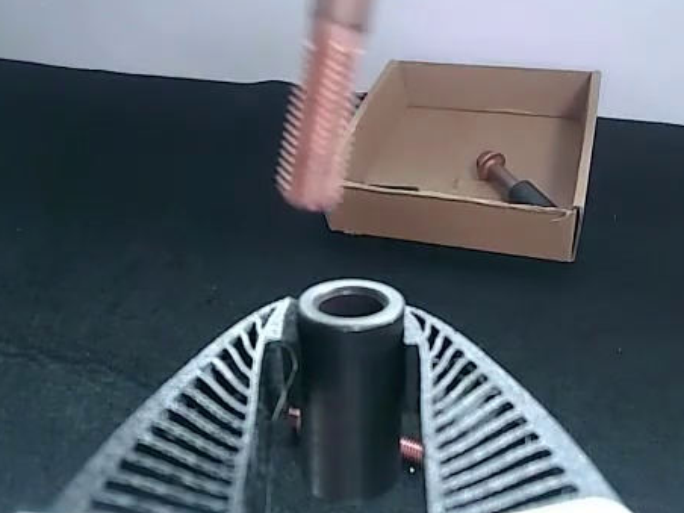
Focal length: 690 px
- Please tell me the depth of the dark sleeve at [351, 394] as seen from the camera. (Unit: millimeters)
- 125 millimeters.
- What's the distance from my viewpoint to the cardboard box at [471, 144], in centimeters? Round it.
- 50 centimeters.
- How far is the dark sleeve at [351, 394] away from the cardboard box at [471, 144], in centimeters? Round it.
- 40 centimeters.
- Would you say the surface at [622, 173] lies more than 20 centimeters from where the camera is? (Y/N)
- Y.
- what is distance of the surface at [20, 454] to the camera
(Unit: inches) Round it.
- 15 inches.
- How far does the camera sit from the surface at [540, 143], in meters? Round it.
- 0.48 meters.
